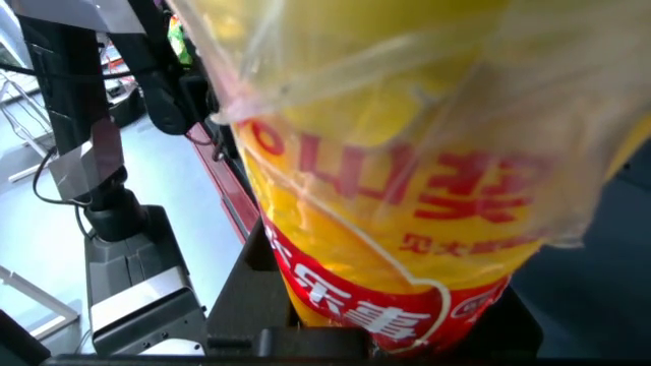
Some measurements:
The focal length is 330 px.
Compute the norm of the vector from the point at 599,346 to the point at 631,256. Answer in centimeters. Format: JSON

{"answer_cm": 8.5}

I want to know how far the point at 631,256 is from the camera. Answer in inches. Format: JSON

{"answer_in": 10.1}

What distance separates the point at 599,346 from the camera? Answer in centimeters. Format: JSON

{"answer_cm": 21.8}

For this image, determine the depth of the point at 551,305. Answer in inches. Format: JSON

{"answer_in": 9.5}

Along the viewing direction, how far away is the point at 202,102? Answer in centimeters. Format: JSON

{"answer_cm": 40.9}

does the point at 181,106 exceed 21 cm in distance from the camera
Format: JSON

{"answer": true}

